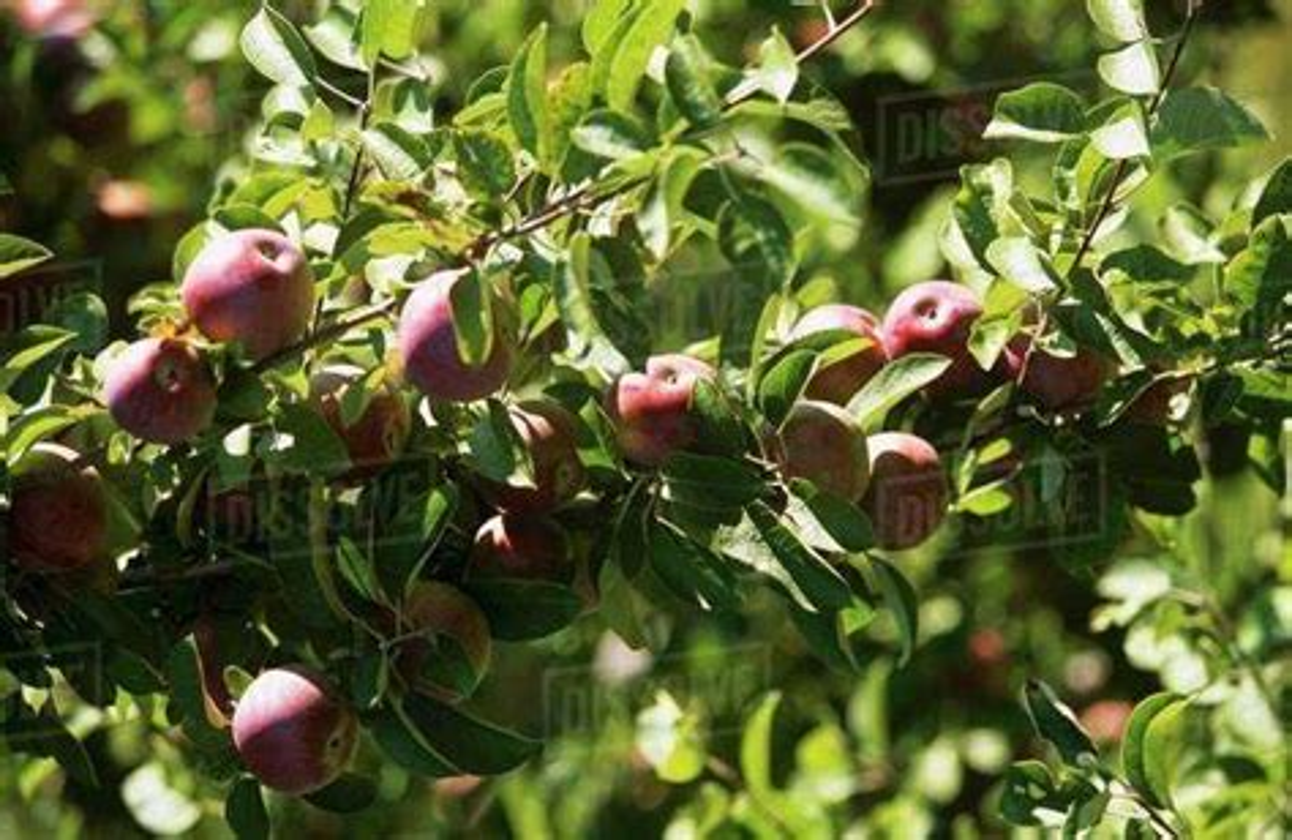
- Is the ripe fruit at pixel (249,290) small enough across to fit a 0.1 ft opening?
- Nope.
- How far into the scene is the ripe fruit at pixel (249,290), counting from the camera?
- 6.8 ft.
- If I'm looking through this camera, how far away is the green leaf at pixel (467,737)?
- 6.9 ft.
